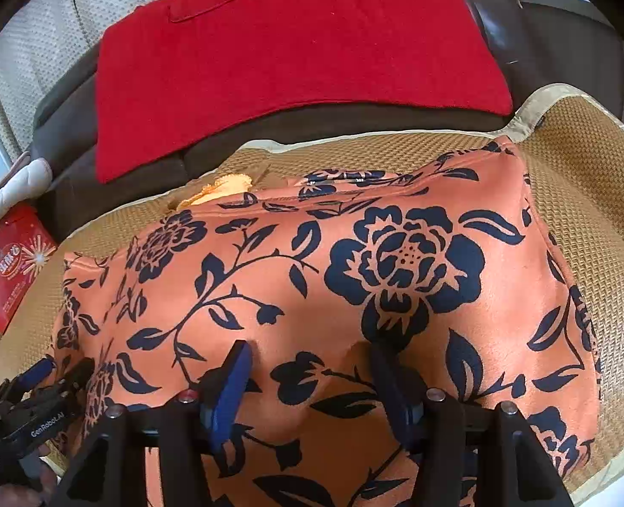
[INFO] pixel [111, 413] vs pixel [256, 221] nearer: Pixel [111, 413]
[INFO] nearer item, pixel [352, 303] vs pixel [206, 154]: Pixel [352, 303]
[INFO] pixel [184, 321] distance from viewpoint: 138 mm
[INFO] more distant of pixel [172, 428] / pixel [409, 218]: Pixel [409, 218]
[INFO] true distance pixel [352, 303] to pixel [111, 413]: 121 mm
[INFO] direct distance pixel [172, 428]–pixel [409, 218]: 153 mm
